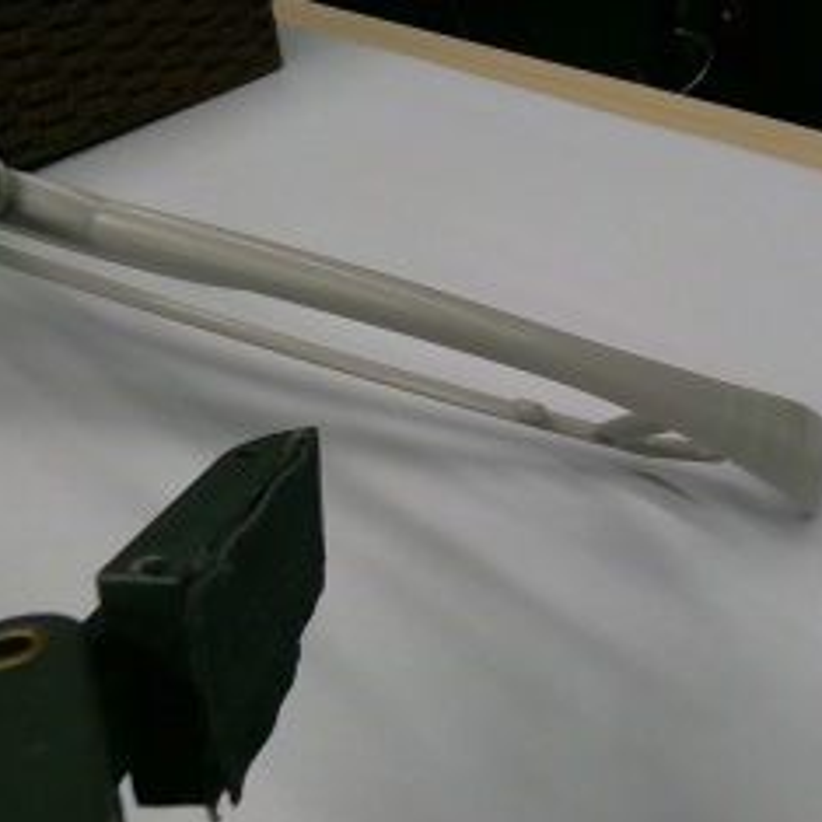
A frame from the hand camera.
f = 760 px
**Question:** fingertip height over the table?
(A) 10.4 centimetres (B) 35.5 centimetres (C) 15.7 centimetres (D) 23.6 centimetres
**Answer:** A

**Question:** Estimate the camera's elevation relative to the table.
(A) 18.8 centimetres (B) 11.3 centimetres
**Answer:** A

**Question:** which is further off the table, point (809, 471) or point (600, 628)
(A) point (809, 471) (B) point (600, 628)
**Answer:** A

